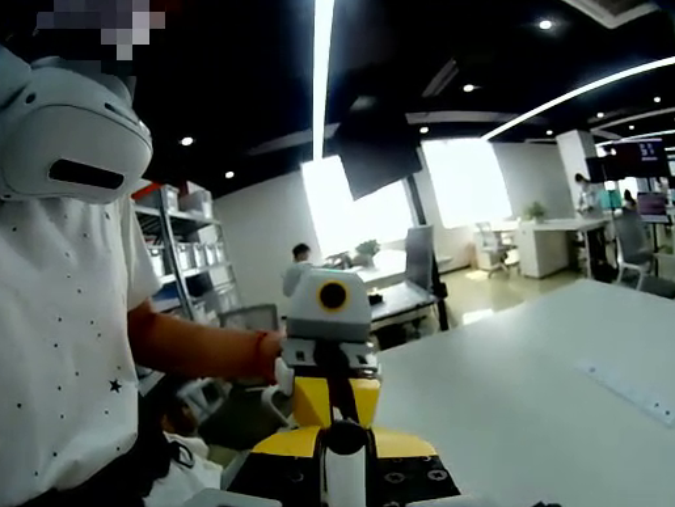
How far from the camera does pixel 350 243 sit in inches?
176.33

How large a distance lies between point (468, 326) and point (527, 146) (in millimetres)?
5651

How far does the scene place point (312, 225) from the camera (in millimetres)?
4470

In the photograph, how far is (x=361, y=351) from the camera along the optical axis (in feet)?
0.74

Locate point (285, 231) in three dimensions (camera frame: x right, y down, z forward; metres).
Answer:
(-0.847, -0.373, 4.467)

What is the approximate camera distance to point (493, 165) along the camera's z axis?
4.55 meters

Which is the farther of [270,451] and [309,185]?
[309,185]

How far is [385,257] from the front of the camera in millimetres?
3498

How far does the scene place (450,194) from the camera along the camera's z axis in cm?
460.2

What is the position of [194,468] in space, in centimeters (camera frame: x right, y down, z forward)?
(-15.8, 22.5, 20.3)

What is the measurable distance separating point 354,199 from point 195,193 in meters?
2.13

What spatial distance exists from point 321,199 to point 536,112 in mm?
4082

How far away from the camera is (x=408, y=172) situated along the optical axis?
81.4 centimetres

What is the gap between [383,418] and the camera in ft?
1.59

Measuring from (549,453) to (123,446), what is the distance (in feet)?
1.73

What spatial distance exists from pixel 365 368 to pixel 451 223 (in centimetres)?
490.2

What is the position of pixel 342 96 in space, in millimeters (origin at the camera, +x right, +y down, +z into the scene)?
(73, -2224, 3459)

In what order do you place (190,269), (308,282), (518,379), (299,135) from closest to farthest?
(308,282)
(518,379)
(190,269)
(299,135)

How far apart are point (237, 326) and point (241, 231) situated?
128.61 inches

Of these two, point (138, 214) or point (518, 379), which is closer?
point (518, 379)

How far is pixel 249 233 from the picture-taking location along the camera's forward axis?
4470 mm

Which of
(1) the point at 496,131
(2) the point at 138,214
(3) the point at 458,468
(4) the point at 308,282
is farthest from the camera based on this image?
(1) the point at 496,131

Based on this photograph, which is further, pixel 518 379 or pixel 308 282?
pixel 518 379
